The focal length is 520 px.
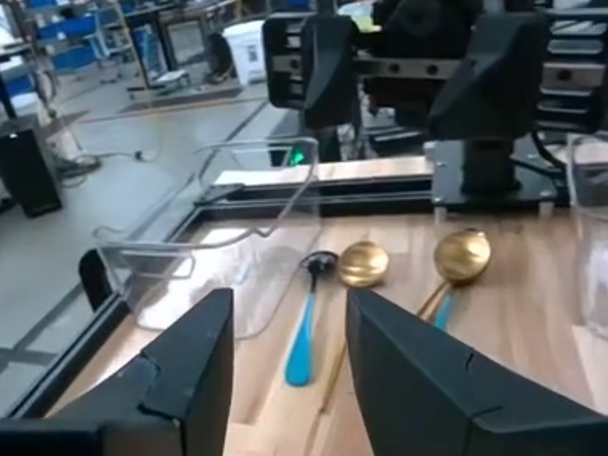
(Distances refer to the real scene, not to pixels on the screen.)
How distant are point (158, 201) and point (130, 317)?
2781 mm

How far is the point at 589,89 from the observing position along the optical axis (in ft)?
0.880

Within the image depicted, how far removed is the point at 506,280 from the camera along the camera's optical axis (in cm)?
49.6

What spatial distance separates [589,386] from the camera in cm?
37.7

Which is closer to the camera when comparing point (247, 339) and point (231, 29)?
point (247, 339)

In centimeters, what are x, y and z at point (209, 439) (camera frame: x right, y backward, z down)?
(-1.4, -7.4, 3.0)

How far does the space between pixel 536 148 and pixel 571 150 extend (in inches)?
1.43

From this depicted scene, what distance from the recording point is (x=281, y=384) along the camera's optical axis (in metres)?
0.420

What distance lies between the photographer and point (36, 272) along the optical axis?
262.2 cm

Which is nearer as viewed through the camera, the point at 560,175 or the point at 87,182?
the point at 560,175

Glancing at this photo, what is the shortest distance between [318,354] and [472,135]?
25.3 cm

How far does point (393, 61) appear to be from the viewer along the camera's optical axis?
11.51 inches

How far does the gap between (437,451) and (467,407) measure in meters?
0.011

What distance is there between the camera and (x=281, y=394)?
409 mm

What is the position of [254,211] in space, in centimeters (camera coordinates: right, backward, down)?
(-6.8, -69.2, -2.2)

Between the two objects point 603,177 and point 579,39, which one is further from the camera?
point 603,177

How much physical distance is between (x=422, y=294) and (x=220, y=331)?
43.5 centimetres

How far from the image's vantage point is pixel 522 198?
0.591m

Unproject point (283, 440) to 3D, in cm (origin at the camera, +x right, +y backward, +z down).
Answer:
(-1.6, -37.0, 15.1)

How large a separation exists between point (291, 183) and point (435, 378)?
66.8 cm

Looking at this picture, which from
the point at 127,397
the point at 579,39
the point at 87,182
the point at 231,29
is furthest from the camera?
the point at 231,29

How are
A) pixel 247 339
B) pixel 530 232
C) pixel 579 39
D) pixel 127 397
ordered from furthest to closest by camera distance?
pixel 530 232
pixel 247 339
pixel 579 39
pixel 127 397

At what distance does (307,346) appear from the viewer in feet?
1.485
